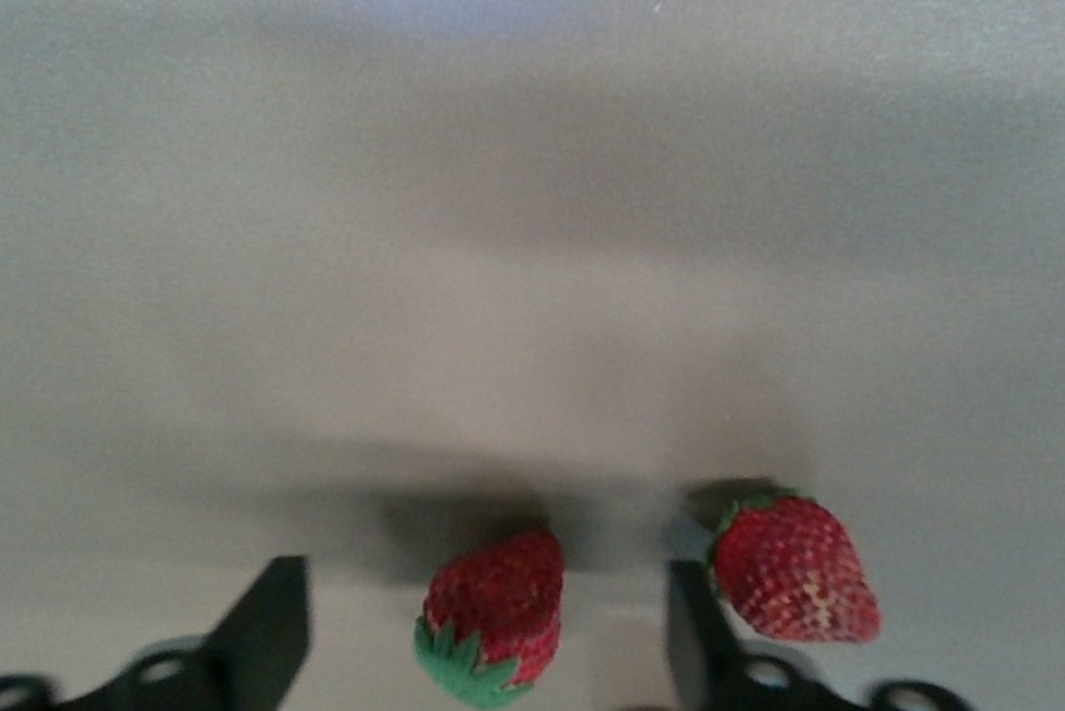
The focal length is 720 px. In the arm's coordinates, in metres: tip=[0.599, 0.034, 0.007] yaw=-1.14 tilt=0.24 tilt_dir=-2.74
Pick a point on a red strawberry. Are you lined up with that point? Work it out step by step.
Red strawberry: pixel (785, 567)
Where the gripper would land: (493, 585)
Gap right in the image: about 0.061 m
Gap up in the image: about 0.016 m
Image right, in the arm's axes = (cos(yaw), sin(yaw)) = (cos(-1.14), sin(-1.14)) = (0.418, -0.909)
Image up, in the arm's axes = (-sin(yaw), cos(yaw)) = (0.909, 0.418)
Move = gap right * image right + gap up * image up = 0.061 * (0.418, -0.909) + 0.016 * (0.909, 0.418) = (0.040, -0.049) m
Target = tip + move = (0.599, 0.034) + (0.040, -0.049) = (0.639, -0.015) m
Distance to move = sqrt(0.040^2 + (-0.049)^2) = 0.063 m
Lined up (within 0.02 m)? 0.063 >= 0.02, so no
